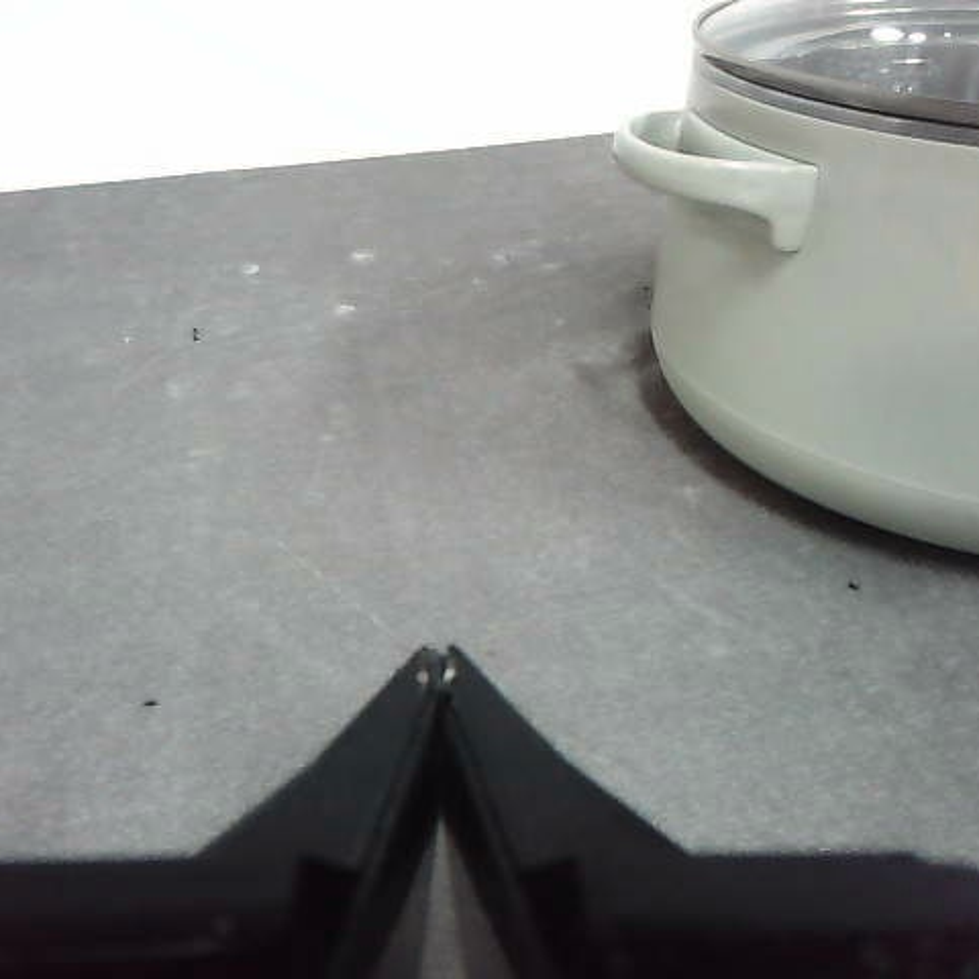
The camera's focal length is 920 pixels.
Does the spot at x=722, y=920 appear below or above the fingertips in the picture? The spot at x=722, y=920 appears below the fingertips in the picture.
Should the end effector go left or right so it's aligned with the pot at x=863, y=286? The answer is right.
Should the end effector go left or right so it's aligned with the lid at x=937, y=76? The answer is right.
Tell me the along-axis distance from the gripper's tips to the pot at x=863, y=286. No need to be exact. 15 centimetres more.
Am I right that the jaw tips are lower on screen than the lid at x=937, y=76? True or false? True.
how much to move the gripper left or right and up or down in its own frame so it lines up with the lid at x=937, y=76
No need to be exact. You'd move 20 centimetres to the right and 10 centimetres up.
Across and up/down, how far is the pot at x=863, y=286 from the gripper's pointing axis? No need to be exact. In the gripper's own frame, pointing the fingers straight at the pot at x=863, y=286 calls for a shift of 12 centimetres to the right and 3 centimetres up.
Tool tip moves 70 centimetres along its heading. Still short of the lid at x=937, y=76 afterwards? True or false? false
